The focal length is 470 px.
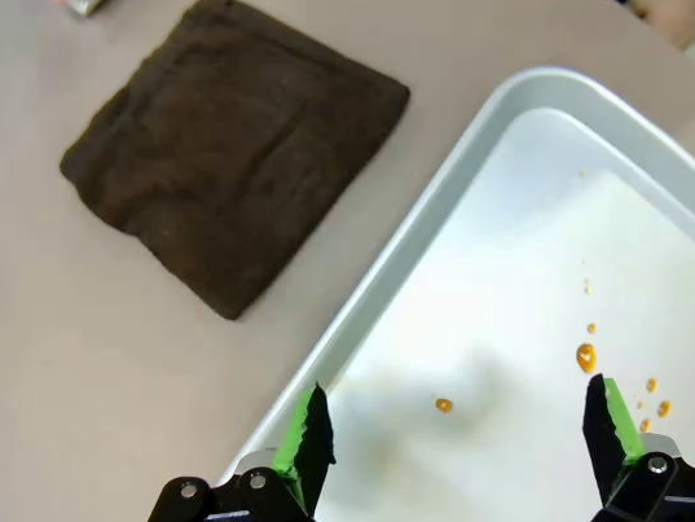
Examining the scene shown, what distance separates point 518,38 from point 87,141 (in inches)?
11.09

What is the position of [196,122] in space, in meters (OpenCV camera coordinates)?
(-0.089, -0.081, 0.260)

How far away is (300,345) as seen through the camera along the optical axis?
0.245 metres

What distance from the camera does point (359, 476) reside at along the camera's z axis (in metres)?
0.232

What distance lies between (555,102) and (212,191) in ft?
0.678

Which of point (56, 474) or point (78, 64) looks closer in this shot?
point (56, 474)

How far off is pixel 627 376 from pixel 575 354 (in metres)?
0.038

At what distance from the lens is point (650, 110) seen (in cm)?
25.8

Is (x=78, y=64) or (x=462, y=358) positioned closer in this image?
(x=462, y=358)

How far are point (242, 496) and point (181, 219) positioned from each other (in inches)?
7.58

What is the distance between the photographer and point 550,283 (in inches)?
9.58

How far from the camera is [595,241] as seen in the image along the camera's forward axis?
24.5 centimetres

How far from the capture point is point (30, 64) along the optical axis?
286mm

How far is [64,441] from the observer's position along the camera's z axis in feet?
0.800

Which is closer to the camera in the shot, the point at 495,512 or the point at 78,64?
the point at 495,512

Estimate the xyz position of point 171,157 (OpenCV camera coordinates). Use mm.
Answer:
(-102, -60, 257)

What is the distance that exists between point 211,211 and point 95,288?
8.8 cm

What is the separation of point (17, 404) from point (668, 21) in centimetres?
58.6

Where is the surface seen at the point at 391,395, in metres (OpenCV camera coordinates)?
(0.023, 0.070, 0.238)

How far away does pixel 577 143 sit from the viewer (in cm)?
25.4

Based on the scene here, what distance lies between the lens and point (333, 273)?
0.250m
